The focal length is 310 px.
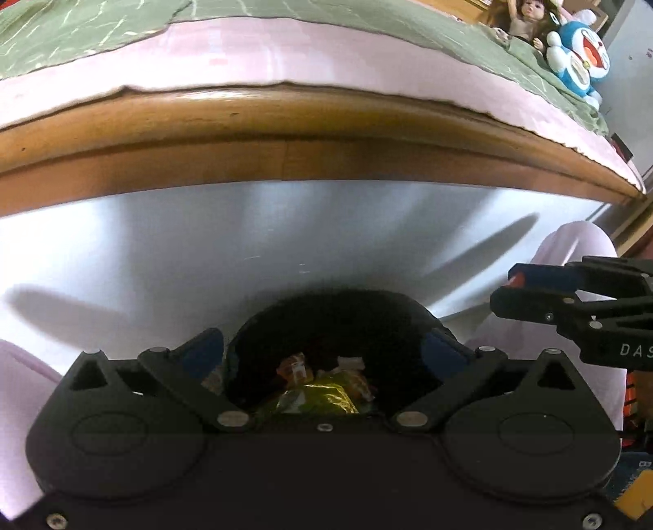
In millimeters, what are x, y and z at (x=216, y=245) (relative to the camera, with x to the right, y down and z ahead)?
(-85, -10, 239)

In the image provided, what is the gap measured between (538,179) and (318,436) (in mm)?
326

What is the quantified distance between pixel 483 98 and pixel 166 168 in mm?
194

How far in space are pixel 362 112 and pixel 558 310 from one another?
0.14 metres

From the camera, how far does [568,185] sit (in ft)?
0.95

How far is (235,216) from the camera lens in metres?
0.22

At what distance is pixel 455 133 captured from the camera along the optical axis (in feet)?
0.51

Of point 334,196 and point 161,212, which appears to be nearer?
point 161,212

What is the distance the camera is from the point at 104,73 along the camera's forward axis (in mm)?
83

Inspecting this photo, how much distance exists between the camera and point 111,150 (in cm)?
11.2

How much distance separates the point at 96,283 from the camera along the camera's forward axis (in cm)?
22.9

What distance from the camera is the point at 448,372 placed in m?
0.10

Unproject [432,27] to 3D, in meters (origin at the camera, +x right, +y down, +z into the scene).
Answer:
(0.128, -0.270, 0.269)

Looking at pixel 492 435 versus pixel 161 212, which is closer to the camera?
pixel 492 435

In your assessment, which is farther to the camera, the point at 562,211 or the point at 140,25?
the point at 562,211

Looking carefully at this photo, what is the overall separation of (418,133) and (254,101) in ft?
0.28

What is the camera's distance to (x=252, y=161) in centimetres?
15.4

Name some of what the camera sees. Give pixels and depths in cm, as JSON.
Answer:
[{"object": "black bin", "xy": [335, 295], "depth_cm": 37.0}]
